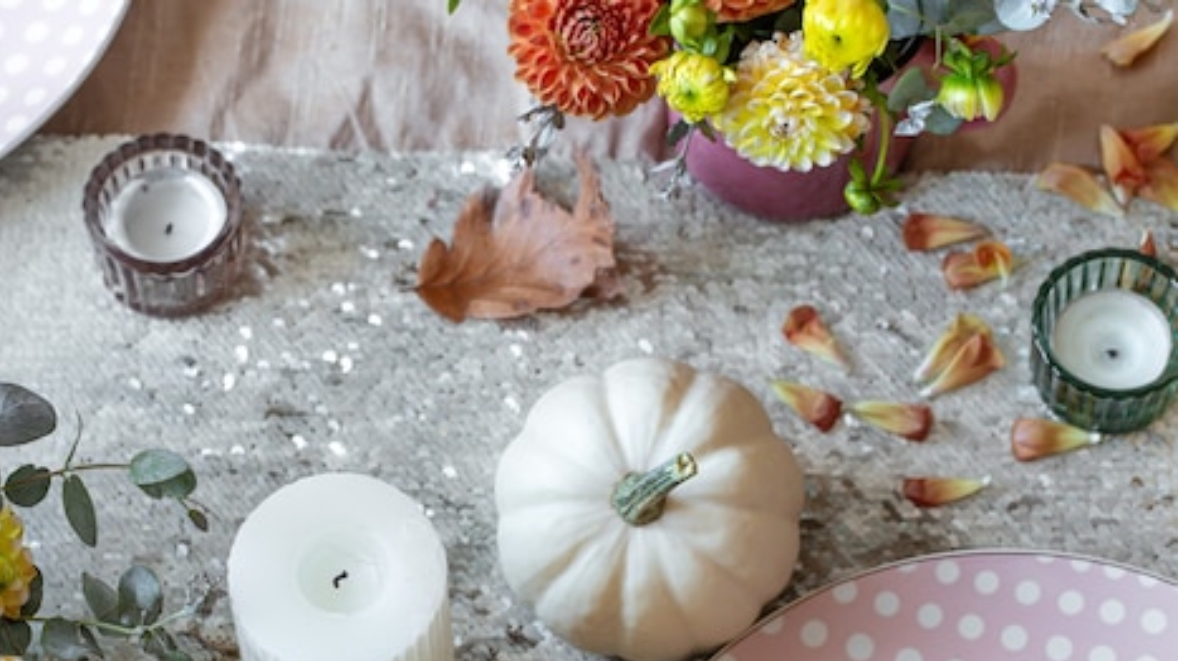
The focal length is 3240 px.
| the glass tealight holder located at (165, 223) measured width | 0.051 metres |
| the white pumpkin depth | 0.974 metres |
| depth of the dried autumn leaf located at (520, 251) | 1.068 metres |
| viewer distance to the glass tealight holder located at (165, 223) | 1.068 metres |
